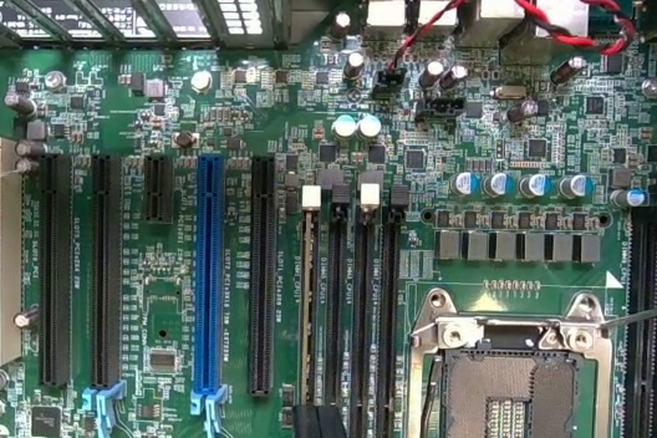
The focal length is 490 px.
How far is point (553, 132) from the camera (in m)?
0.187
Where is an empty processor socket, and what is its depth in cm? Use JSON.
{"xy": [512, 411], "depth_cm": 18.9}
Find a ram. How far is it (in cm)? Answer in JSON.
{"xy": [310, 304], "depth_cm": 18.8}
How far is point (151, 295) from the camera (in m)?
0.195
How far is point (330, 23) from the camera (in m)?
0.189
